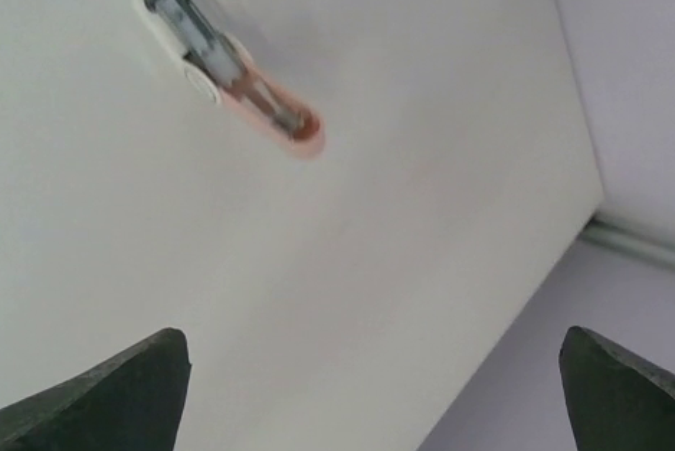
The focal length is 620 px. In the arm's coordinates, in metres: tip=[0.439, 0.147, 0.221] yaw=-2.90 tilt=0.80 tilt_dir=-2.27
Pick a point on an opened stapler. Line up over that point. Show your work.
Opened stapler: at (228, 62)
Going straight down, the gripper lands at: (90, 149)
Error right in the picture ≈ 0.067 m
Error up in the picture ≈ 0.035 m
Picture right, in the arm's axes = (cos(yaw), sin(yaw)) = (cos(-2.90), sin(-2.90)) = (-0.971, -0.239)
Picture up, in the arm's axes = (-sin(yaw), cos(yaw)) = (0.239, -0.971)
Move = error right · picture right + error up · picture up = 0.067 · (-0.971, -0.239) + 0.035 · (0.239, -0.971) = (-0.057, -0.050) m
Goal = tip + move = (0.439, 0.147) + (-0.057, -0.050) = (0.382, 0.097) m
Distance to move = √((-0.057)² + (-0.050)²) = 0.076 m
Lined up already (within 0.02 m)? 0.076 ≥ 0.02, so no
